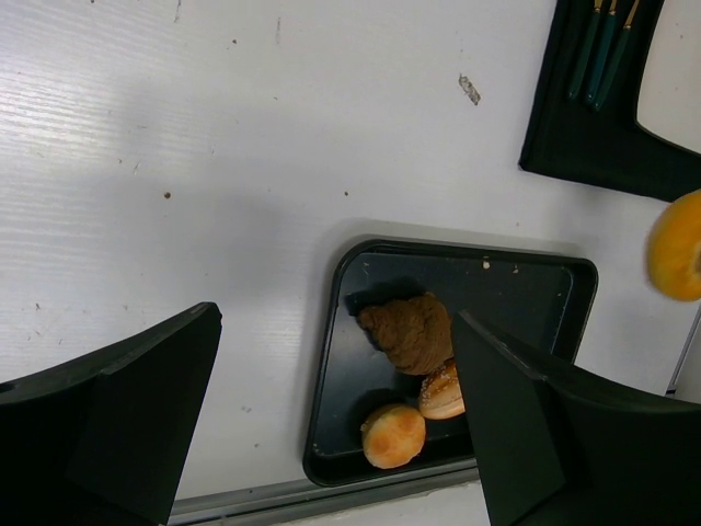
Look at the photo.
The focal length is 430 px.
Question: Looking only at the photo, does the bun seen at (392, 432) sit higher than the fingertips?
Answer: No

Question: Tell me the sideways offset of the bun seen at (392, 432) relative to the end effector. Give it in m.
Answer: Right 0.045 m

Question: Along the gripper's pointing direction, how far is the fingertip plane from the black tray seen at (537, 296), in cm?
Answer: About 20.5 cm

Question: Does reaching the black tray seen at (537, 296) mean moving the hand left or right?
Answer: Right

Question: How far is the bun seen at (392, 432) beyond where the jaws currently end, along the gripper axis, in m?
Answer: About 0.055 m

